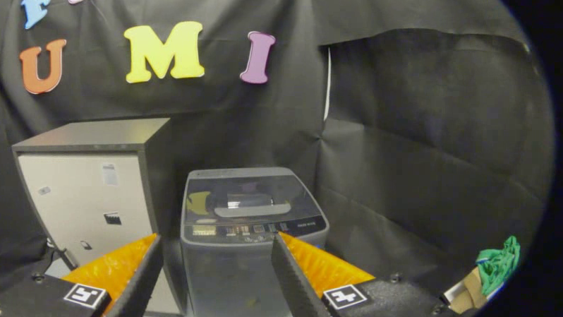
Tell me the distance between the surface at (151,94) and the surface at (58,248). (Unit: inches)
28.4 inches
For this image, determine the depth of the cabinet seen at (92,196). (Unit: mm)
335 millimeters
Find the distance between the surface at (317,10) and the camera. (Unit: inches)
31.5 inches
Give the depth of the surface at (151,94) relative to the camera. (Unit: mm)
744 millimeters
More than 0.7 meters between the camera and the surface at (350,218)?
Yes
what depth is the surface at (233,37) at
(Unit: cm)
79.3 centimeters
